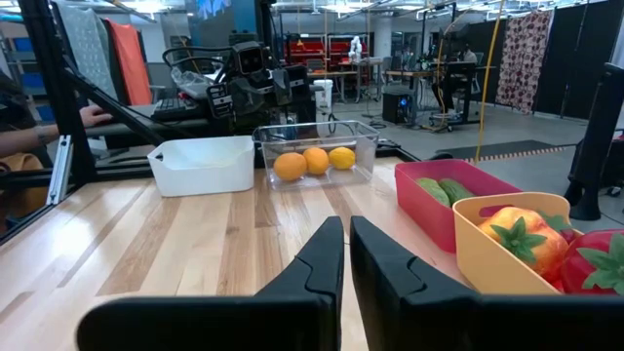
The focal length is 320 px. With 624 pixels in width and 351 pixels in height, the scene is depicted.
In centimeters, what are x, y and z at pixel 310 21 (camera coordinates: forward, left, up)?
(473.5, 8.0, 235.0)

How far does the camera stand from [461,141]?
3854mm

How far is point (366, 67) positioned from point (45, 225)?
4.926 m

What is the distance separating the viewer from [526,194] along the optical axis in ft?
1.249

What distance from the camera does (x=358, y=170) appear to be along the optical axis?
0.692 m

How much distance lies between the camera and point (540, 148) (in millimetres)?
3553

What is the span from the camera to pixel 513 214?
310 mm

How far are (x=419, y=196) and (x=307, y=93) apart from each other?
0.990 ft

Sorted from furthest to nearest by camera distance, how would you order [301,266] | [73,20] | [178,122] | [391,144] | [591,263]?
[73,20] → [178,122] → [391,144] → [591,263] → [301,266]

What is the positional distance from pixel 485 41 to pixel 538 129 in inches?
56.69

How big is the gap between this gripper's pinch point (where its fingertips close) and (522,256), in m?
0.257

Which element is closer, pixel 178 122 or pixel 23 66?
pixel 178 122

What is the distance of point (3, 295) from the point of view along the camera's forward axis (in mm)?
369

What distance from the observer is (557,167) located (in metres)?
3.110

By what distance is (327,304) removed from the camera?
0.129ft

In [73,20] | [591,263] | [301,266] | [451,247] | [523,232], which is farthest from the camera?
[73,20]

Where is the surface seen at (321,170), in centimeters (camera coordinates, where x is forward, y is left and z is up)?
(67.9, -1.2, 1.8)

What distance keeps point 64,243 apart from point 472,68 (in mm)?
4767

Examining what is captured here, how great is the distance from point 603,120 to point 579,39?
9.674 ft

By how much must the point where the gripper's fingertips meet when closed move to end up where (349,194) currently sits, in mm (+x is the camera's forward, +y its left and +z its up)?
(505, -55, -12)

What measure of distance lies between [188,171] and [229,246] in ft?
0.715

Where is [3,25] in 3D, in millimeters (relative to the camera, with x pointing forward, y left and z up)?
(3629, 3595, 1756)

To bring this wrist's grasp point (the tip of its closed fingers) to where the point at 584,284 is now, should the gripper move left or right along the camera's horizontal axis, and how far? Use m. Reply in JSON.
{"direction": "right", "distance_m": 0.169}

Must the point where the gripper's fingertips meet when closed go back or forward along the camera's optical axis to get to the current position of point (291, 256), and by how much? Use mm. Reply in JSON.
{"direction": "forward", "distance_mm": 312}

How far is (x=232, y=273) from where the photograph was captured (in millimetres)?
391

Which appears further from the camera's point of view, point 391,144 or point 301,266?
point 391,144
